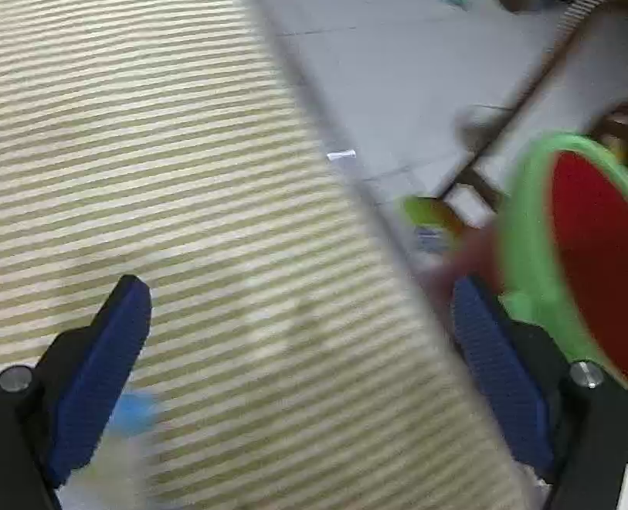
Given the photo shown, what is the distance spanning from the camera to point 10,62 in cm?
27.1

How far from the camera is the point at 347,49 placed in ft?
4.88

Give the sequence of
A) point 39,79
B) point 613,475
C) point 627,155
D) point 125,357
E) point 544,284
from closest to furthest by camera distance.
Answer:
point 613,475, point 125,357, point 544,284, point 39,79, point 627,155

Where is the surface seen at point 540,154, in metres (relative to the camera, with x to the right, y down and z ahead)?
(0.155, -0.063, 0.294)

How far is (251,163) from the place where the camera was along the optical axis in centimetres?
29.8

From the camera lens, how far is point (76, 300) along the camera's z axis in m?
0.23

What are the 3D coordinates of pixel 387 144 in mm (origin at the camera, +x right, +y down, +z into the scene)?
(216, -318, 1353)

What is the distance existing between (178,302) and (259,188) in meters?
0.09

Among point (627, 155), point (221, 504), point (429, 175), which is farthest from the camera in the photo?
point (429, 175)

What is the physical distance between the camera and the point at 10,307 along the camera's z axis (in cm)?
21.8

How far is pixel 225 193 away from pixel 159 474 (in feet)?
0.55

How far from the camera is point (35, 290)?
22.6 cm

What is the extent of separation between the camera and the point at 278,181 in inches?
11.75

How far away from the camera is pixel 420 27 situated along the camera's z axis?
1680 mm

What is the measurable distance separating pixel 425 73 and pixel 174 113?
4.779 feet

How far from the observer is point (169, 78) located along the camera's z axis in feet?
1.00

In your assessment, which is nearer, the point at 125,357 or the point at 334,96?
the point at 125,357

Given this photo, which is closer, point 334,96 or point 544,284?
point 544,284

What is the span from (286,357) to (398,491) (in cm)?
10.0

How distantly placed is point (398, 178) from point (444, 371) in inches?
42.97

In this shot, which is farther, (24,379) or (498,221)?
(498,221)

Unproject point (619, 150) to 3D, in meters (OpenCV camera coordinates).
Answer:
(0.410, -0.118, 0.532)

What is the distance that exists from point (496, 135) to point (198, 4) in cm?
48.3
